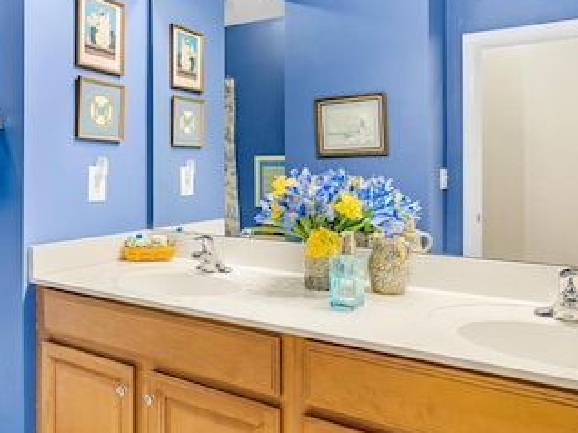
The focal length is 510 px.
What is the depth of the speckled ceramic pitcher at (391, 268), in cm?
137.7
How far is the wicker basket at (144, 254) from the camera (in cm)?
189.7
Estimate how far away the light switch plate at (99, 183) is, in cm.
186.5
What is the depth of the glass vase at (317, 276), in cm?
144.4
